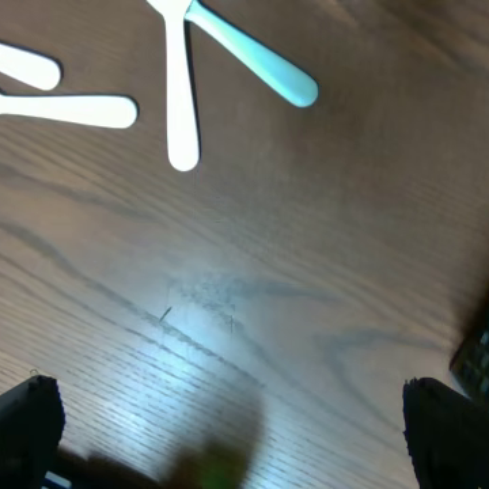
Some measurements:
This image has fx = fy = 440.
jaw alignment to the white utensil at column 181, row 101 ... 1.3 in left / 1.0 in up
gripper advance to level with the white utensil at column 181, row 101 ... 10.3 in
